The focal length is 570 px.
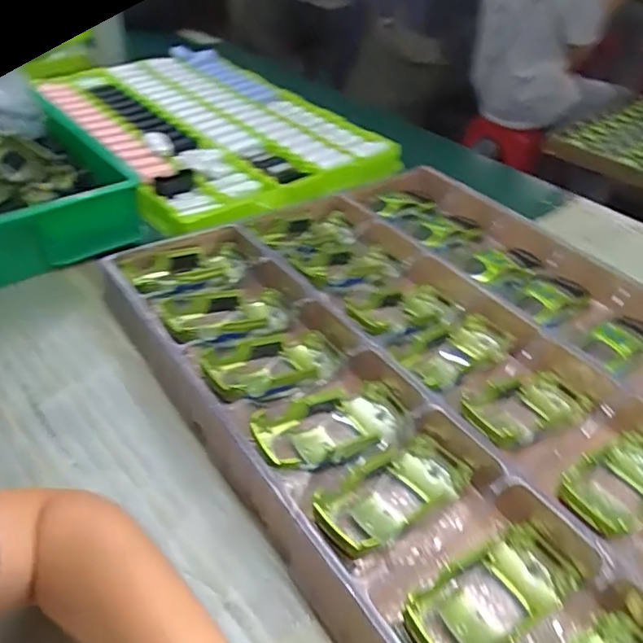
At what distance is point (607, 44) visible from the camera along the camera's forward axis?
2416 mm

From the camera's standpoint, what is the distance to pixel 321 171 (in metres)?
0.811

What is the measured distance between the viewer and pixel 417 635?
317 millimetres

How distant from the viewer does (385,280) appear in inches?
24.13

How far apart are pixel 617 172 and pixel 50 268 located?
147.7cm

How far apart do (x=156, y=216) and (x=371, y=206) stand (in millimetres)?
272

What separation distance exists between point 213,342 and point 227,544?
0.185 m

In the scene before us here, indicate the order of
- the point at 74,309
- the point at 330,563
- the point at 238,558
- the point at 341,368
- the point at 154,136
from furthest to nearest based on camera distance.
the point at 154,136, the point at 74,309, the point at 341,368, the point at 238,558, the point at 330,563

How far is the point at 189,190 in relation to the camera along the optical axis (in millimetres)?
752

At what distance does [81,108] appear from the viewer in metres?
0.948

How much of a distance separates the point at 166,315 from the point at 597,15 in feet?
5.872

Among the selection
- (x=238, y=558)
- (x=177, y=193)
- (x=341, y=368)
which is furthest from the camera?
(x=177, y=193)

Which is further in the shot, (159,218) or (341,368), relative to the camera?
(159,218)

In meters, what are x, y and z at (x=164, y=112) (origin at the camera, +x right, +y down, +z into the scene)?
(-0.262, -0.348, 0.945)

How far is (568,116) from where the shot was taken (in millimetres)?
1963

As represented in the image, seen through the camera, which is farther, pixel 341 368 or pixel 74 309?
pixel 74 309

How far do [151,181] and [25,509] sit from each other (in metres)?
0.510

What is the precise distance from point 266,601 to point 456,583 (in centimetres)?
12.5

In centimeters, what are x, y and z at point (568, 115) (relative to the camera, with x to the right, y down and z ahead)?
(85.4, -71.3, 196.1)

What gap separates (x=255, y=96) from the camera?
3.342 feet

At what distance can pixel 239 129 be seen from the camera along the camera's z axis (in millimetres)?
872

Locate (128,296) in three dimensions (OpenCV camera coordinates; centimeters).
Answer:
(-18.0, -2.3, 53.0)
